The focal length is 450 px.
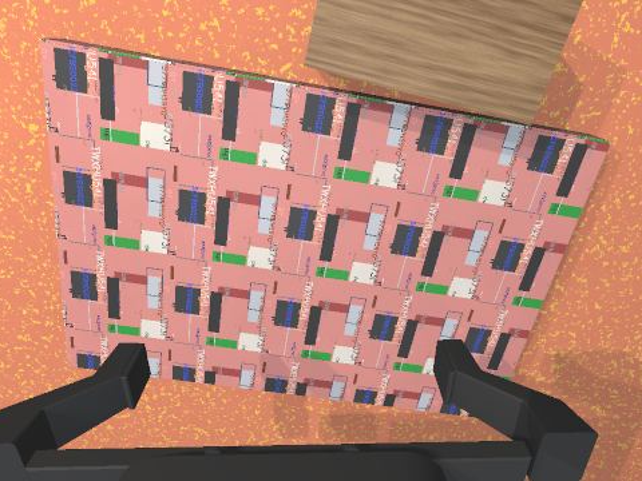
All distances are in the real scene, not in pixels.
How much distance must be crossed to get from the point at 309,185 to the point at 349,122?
0.109 ft

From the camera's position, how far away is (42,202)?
0.749 feet

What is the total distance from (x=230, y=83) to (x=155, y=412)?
0.690ft

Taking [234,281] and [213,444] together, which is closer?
[234,281]

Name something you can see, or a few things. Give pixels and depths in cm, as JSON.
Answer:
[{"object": "block", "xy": [447, 48], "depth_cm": 15.2}, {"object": "book", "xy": [297, 226], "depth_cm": 21.3}]

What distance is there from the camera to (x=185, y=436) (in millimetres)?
293

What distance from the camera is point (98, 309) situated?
233 millimetres

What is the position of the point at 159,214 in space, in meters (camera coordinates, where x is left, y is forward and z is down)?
(0.075, 0.211, -0.012)

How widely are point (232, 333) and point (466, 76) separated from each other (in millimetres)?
167

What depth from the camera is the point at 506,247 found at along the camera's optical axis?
21.6cm

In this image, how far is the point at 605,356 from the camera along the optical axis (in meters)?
0.263

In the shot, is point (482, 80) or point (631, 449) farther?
point (631, 449)

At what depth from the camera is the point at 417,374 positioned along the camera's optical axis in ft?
0.816

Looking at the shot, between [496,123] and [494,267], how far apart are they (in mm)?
71

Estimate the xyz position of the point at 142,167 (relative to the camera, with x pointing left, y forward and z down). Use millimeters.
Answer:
(80, 202, -33)

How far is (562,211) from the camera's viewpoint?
0.208 metres

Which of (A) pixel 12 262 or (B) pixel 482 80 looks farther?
(A) pixel 12 262

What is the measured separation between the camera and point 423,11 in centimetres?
14.8
